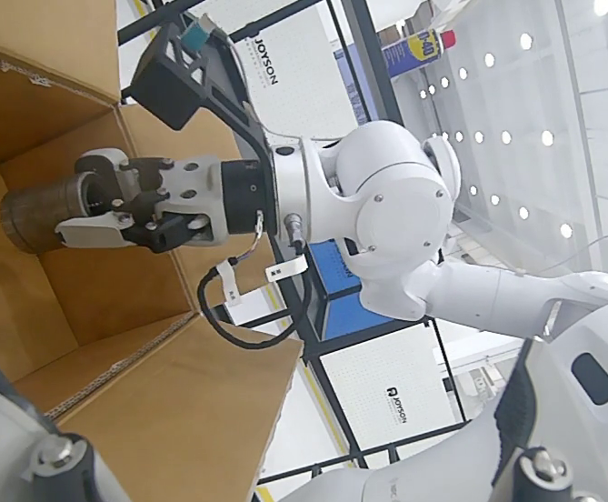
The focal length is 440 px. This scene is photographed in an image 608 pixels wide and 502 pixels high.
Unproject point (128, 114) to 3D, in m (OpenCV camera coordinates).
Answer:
(-0.183, -0.141, 0.482)

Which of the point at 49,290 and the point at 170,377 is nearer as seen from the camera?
the point at 170,377

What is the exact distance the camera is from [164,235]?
1.034 feet

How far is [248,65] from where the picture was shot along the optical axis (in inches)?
123.75

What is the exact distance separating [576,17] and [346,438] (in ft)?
16.46

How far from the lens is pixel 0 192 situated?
1.569 ft

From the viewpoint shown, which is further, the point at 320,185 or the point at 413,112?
the point at 413,112

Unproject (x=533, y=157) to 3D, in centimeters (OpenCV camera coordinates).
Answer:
(310.1, -126.1, 601.3)

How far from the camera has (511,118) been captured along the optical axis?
20.387ft

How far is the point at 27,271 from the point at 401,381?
342.7 cm

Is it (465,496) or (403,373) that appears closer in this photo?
(465,496)

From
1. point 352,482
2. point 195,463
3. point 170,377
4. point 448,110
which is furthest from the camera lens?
point 448,110

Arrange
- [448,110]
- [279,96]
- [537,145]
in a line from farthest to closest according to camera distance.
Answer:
1. [448,110]
2. [537,145]
3. [279,96]

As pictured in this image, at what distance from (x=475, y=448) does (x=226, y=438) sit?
11.43 inches

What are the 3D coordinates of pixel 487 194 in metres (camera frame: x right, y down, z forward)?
(2.798, -0.863, 6.744)

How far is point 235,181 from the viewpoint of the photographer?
13.08 inches

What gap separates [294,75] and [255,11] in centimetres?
43.9

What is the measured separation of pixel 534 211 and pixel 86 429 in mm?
6806

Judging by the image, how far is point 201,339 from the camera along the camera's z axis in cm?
40.4

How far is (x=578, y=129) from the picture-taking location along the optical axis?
5271mm

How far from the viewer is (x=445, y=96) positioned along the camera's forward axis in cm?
668.1

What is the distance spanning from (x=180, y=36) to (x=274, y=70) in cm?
307.2

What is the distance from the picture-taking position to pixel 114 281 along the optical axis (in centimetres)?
48.5
